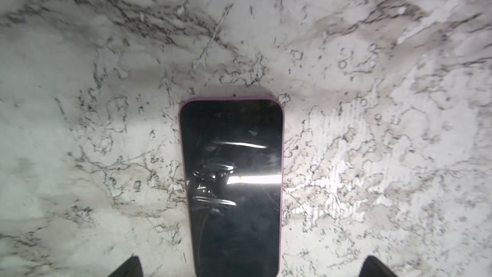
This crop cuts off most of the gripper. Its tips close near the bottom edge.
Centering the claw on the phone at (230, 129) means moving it 11 mm left and 26 mm up.
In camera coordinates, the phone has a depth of 152 mm.
